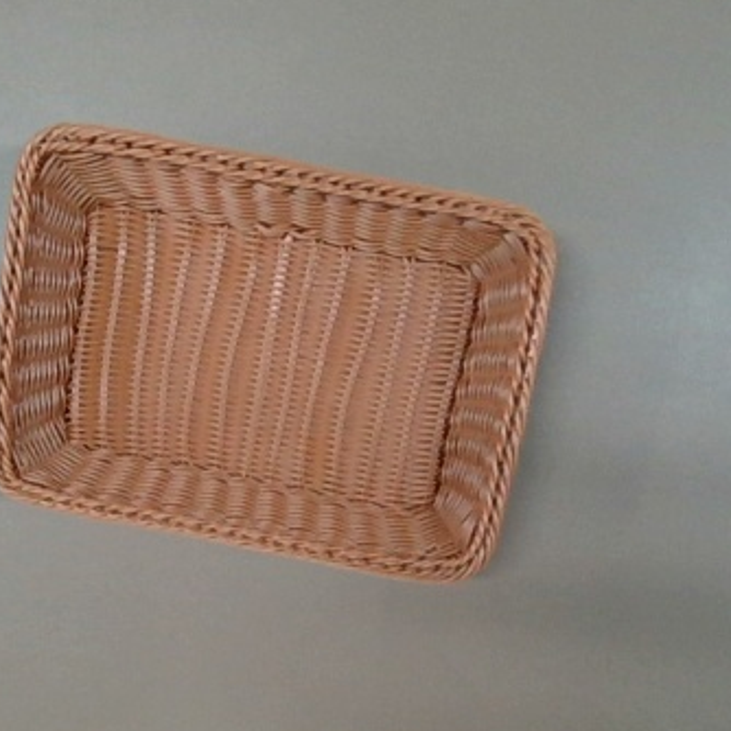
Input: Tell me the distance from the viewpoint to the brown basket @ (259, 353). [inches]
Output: 23.7 in
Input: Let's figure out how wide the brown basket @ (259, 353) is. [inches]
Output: 9.6 in
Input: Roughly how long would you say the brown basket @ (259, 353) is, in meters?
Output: 0.345 m
